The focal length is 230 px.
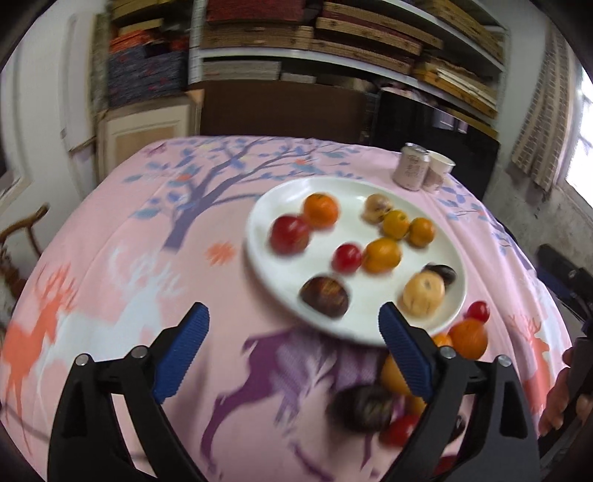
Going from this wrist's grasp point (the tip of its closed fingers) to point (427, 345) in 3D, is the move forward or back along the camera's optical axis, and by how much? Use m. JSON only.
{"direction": "back", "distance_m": 0.059}

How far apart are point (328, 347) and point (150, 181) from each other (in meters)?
0.383

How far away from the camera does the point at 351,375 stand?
6.19 inches

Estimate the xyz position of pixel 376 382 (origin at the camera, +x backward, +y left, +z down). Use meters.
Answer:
(-0.152, -0.068, 0.112)

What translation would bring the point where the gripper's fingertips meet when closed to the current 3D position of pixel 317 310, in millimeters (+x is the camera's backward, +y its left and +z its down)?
(-40, -19, 16)

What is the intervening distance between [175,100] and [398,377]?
4.141 ft

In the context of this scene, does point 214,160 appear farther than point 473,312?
Yes

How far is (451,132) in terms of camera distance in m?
0.925

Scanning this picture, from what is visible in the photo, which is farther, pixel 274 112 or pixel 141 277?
pixel 274 112

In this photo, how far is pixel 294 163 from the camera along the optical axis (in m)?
0.432

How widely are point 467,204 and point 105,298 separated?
0.648 meters

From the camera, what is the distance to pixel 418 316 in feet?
0.595

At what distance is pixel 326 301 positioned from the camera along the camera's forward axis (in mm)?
171

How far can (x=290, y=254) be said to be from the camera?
228 millimetres

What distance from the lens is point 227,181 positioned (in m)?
0.348

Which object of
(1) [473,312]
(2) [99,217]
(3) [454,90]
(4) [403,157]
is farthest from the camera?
(3) [454,90]

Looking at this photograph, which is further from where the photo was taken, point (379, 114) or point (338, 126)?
point (338, 126)

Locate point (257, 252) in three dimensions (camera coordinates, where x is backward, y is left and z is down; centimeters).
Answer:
(-20.0, 3.1, 0.7)

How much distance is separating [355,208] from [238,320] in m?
0.224

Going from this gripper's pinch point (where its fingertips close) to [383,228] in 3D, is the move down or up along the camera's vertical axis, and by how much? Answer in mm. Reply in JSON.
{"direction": "up", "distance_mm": 55}

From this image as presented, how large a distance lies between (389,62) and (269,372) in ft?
4.339

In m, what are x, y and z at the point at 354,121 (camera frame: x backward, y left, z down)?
(-1.019, -0.318, -0.630)

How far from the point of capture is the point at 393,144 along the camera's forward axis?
1.005m

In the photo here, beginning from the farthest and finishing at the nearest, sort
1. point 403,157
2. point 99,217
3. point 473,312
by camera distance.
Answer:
point 403,157 → point 99,217 → point 473,312

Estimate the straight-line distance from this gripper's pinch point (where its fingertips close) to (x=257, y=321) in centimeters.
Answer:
7.0

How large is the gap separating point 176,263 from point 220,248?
0.171ft

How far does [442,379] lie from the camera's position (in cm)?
5.4
